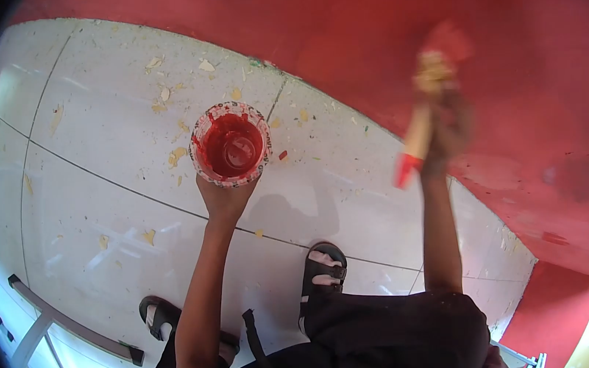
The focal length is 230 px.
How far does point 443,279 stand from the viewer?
0.911ft

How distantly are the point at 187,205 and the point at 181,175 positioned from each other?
0.190 feet

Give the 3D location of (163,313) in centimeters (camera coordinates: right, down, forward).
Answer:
(-27.9, 26.3, 35.7)

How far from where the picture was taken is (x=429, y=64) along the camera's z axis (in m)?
0.182

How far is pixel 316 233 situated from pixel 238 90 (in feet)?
1.764

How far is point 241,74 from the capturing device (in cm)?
40.5

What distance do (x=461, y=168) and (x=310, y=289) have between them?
1.701ft

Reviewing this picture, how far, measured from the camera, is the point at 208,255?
0.290m

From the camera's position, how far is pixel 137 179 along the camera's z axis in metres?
0.367

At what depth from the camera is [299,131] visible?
45.4 centimetres

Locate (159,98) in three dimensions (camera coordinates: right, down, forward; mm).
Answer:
(-263, -167, 360)

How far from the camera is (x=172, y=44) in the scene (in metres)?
0.350

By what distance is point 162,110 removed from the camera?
0.368 metres

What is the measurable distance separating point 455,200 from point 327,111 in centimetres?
57.0

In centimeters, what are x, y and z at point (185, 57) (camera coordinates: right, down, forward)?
(-22.4, -25.4, 36.7)

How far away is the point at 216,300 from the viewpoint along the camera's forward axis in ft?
0.962
